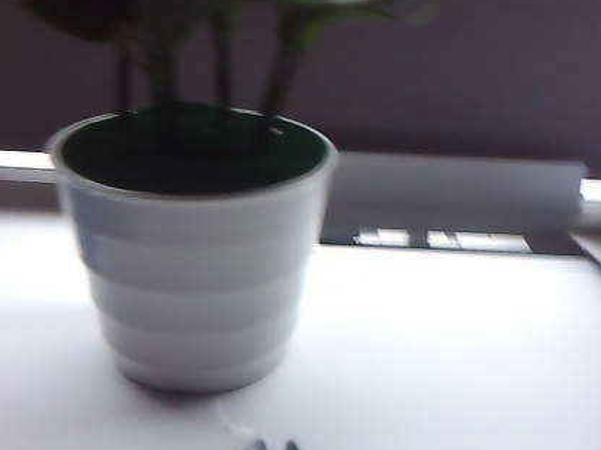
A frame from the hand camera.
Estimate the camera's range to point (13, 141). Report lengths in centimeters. Around 69.3 centimeters.
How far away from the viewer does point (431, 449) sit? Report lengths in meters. Around 0.356 meters.
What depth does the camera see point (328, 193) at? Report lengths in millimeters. Around 639 millimeters.
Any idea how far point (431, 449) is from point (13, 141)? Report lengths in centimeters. Around 53.7 centimeters.
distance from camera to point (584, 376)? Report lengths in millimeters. Around 418 millimeters.
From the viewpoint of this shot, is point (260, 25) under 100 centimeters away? Yes.
